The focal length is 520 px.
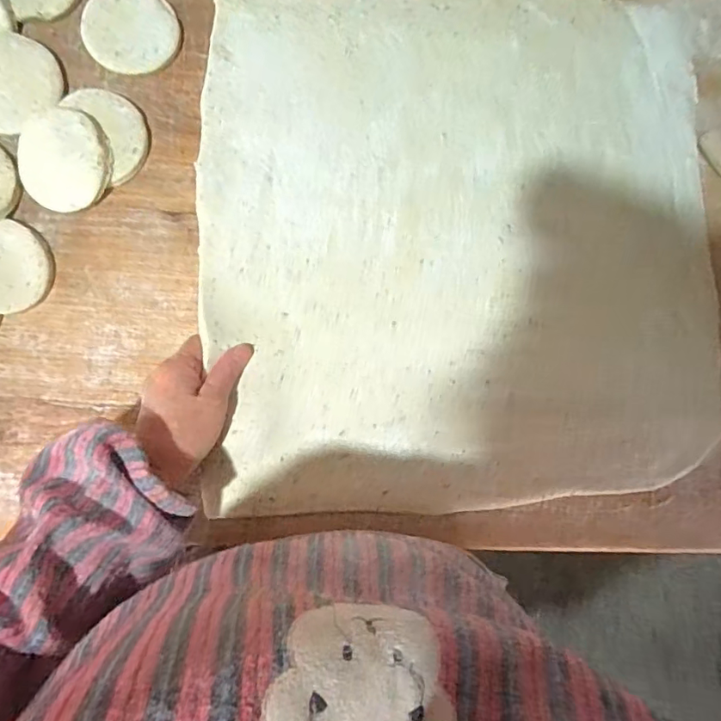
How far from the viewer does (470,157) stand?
43.6cm

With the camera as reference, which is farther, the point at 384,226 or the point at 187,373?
the point at 384,226

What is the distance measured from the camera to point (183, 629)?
201 millimetres

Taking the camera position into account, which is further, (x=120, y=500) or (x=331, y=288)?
(x=331, y=288)

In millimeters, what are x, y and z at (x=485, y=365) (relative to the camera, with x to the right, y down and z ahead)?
(104, 4, 432)

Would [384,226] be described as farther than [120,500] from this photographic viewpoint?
Yes

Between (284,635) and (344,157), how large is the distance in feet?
1.174

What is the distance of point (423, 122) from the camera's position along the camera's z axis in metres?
0.437

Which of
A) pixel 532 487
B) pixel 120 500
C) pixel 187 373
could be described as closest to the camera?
pixel 120 500

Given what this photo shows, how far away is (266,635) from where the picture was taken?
201 millimetres

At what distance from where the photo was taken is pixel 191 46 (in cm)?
43.6

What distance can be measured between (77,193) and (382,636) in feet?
1.312

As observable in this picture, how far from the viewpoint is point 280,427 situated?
41.9 cm

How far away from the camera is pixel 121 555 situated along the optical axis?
1.085ft

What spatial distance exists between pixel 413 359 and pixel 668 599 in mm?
1247

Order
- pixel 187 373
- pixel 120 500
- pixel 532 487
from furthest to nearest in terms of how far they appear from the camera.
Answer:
pixel 532 487
pixel 187 373
pixel 120 500

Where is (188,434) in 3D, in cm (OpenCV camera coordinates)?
(-11.8, 5.1, 36.4)

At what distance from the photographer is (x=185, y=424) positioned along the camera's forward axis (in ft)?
1.194

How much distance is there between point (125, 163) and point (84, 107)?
0.171 ft

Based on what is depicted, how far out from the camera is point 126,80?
17.15 inches

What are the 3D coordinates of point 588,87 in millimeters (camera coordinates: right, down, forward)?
(199, -238, 446)

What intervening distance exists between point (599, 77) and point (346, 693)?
496 mm

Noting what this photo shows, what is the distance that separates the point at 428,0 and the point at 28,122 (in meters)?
0.344
